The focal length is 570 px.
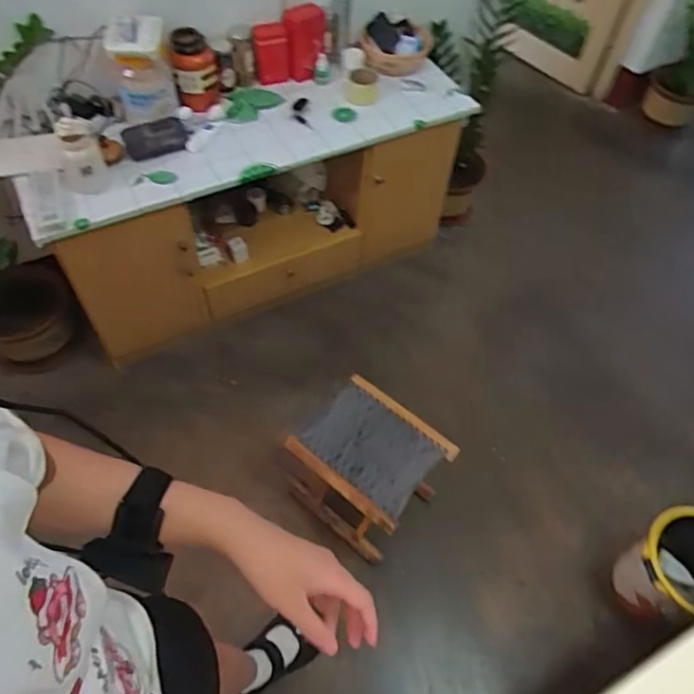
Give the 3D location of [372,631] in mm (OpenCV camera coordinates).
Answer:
(22, 248, 492)

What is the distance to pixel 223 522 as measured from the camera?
17.72 inches

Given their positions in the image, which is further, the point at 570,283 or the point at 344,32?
the point at 570,283

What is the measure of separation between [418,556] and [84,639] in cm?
117.0

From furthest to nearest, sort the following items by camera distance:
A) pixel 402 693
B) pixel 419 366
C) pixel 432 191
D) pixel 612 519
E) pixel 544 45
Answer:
1. pixel 544 45
2. pixel 419 366
3. pixel 432 191
4. pixel 612 519
5. pixel 402 693

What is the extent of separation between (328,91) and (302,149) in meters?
0.230

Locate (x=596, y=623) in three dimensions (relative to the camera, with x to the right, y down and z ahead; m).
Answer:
(0.589, 0.651, 1.335)

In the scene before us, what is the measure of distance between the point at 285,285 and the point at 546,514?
37.32 inches

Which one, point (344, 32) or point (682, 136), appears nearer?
point (344, 32)

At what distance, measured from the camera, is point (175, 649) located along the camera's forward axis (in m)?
0.633

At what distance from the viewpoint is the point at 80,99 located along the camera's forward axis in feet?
4.347

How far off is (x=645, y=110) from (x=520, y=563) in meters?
1.951

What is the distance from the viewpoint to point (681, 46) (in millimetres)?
2056

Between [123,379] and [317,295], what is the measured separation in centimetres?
63.2

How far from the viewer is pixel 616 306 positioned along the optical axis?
1.787 metres

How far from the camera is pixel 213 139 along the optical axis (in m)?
1.363

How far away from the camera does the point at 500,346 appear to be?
6.049 feet

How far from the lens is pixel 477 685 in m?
1.271

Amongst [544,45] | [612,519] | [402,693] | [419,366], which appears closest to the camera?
[402,693]

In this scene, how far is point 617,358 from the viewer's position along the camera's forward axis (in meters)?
1.704

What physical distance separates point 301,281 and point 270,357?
0.806 feet

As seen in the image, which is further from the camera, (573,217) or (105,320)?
(573,217)

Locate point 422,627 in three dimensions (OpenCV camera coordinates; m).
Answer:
(0.176, 0.653, 1.321)
